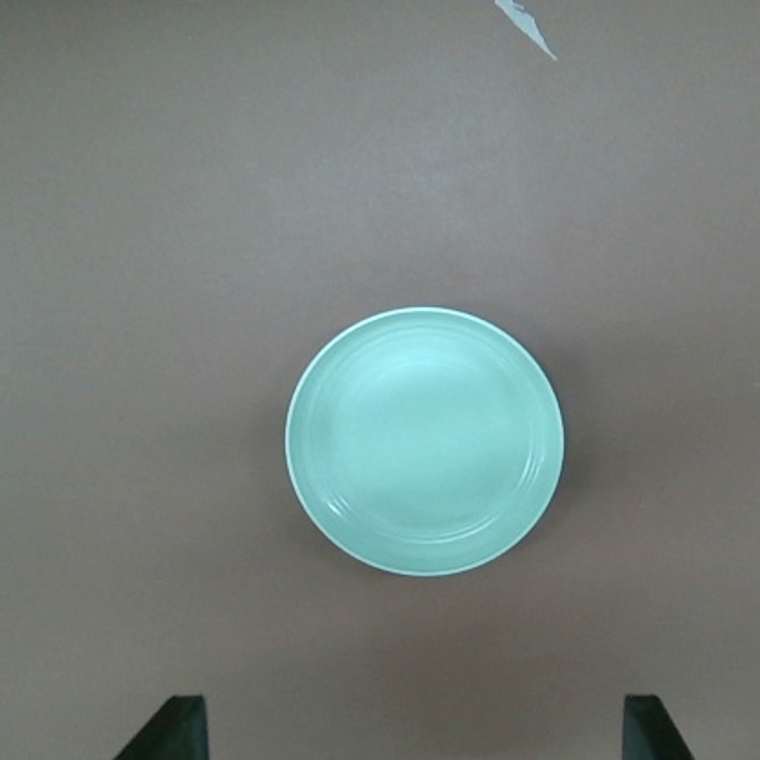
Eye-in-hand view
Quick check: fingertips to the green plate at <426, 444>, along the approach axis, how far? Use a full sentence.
The green plate at <426, 444> lies ahead of the gripper tips, along the gripper axis, by 36.5 centimeters.
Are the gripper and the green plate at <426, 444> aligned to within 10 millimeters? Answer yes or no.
No
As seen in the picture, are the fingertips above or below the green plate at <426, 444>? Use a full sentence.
The fingertips appear below the green plate at <426, 444> in the picture.
